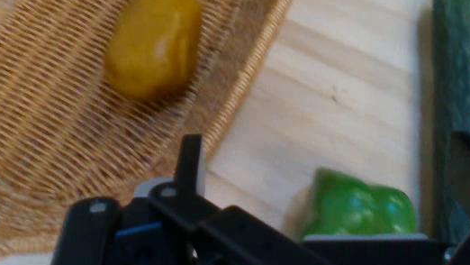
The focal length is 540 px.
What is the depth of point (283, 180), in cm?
37.4
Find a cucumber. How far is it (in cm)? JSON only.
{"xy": [461, 101], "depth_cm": 36.4}
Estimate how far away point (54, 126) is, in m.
0.397
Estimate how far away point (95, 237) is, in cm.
10.9
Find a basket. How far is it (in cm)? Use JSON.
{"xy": [279, 10], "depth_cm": 35.5}
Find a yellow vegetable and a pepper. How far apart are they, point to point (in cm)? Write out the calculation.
Yellow vegetable: pixel (154, 45), depth ≈ 36.6 cm
Pepper: pixel (356, 208), depth ≈ 31.6 cm
Offset in the image plane ≈ 15.5 cm
Depth offset = 36.6 - 31.6 = 5.0 cm
Distance = sqrt(offset in the image plane^2 + depth offset^2) = sqrt(15.5^2 + 5.0^2) = 16.3 cm
